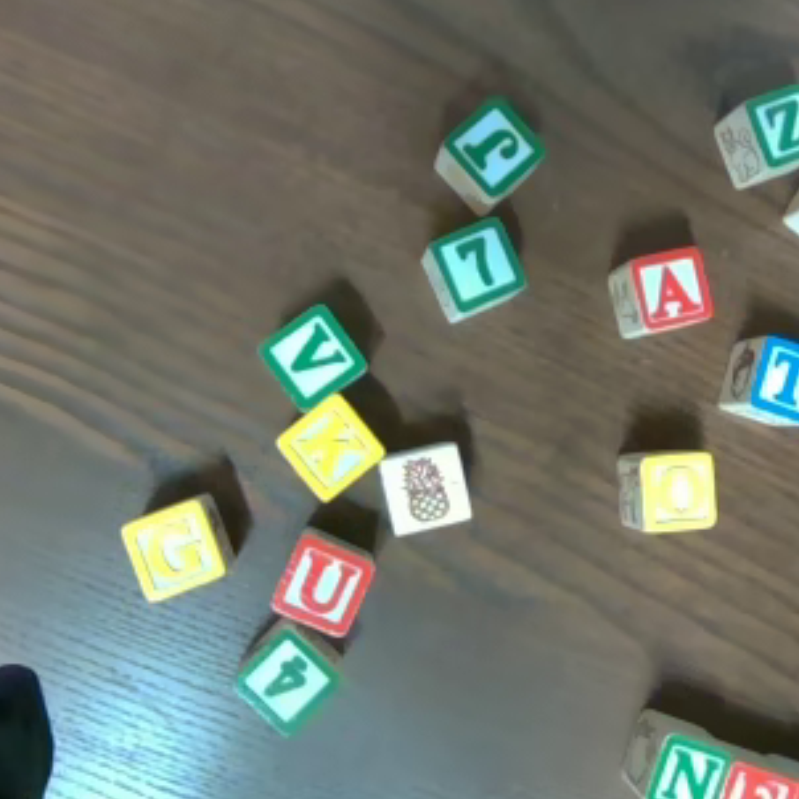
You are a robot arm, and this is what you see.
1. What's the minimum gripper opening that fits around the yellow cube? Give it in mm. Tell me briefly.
About 34 mm across.
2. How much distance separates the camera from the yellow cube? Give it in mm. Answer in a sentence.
It's 313 mm away.
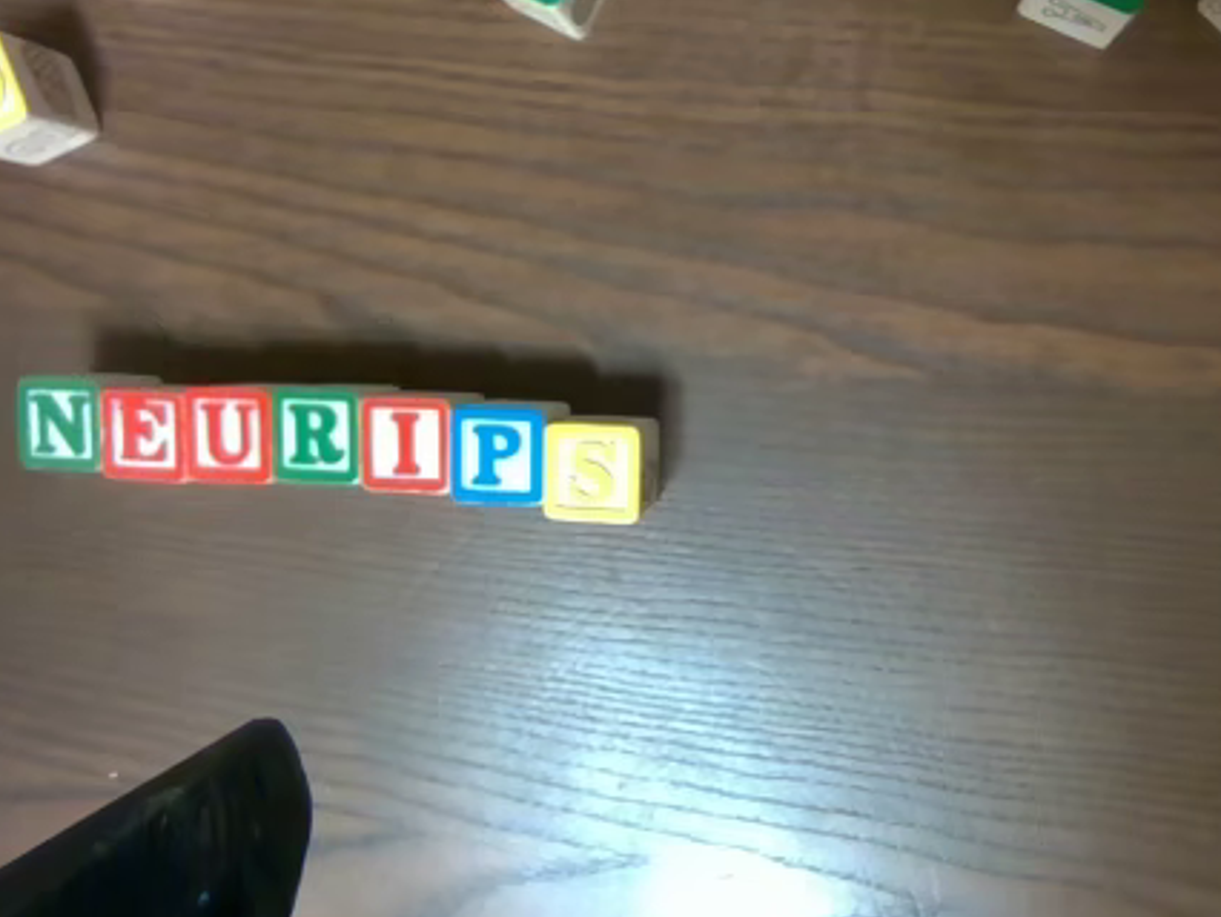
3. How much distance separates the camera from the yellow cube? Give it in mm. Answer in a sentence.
It's 285 mm away.
